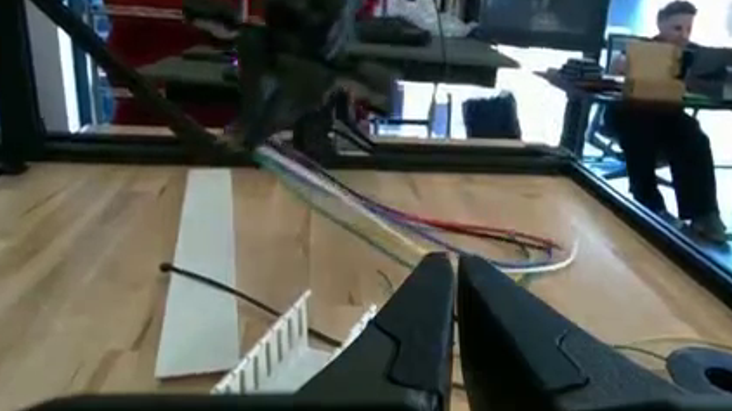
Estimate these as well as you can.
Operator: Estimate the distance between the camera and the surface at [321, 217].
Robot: 24.0 inches.
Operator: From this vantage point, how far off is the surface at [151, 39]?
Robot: 96.4 inches.
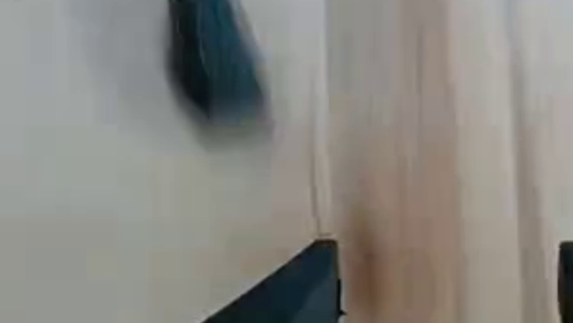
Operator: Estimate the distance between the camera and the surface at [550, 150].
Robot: 5.6 inches.
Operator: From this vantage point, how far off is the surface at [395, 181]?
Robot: 5.7 inches.
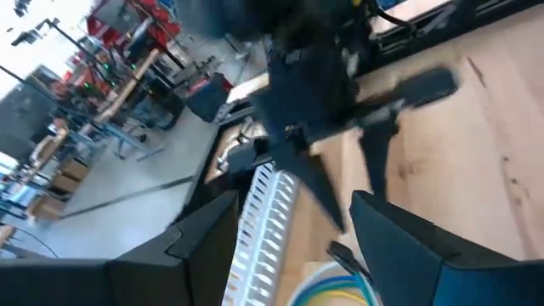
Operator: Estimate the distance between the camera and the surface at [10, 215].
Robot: 126.8 inches.
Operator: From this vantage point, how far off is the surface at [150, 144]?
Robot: 134.9 inches.
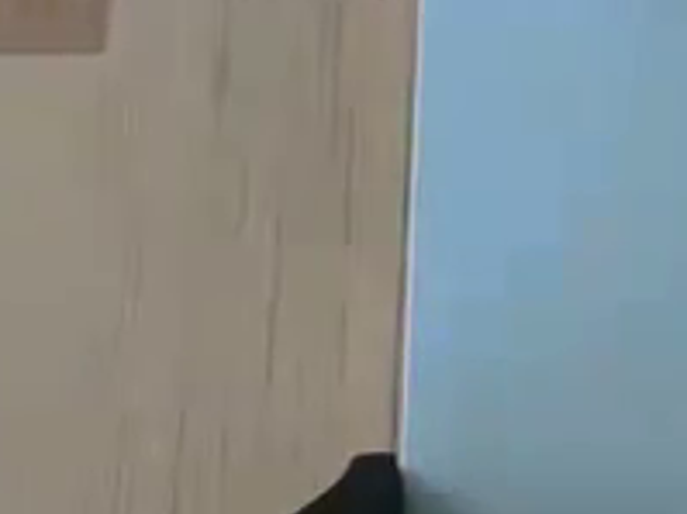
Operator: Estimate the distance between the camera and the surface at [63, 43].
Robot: 7.8 inches.
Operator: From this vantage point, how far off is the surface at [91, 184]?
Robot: 7.3 inches.
